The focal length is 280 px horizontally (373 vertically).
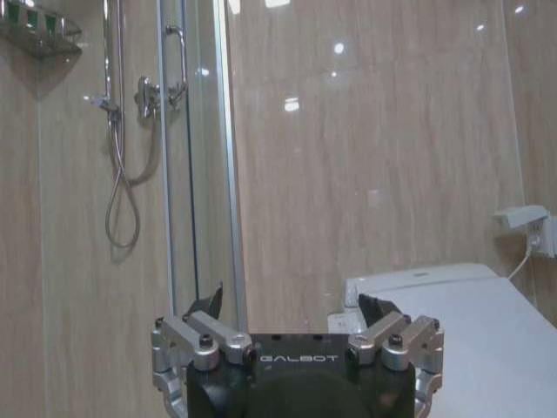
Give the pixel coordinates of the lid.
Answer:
(486, 331)

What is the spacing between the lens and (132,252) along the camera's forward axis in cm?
108.3

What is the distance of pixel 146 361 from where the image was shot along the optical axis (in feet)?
3.38

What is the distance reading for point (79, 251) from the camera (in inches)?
43.42

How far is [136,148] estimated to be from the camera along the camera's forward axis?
1.11 meters

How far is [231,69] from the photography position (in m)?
1.11

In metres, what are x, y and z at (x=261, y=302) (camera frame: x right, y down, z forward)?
(-0.073, 0.225, 1.010)

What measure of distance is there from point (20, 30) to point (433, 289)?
1529 millimetres

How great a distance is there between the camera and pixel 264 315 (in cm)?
100.4

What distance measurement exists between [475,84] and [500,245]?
439mm

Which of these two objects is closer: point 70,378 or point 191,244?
point 191,244

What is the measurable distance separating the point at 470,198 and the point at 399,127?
0.993 feet

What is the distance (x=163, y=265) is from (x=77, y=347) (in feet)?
1.31

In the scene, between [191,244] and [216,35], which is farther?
[216,35]

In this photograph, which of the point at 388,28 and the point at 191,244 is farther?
the point at 388,28

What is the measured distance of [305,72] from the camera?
1.10 m

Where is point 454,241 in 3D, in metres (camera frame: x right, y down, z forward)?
(0.593, 0.059, 0.965)

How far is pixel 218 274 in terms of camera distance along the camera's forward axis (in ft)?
3.08
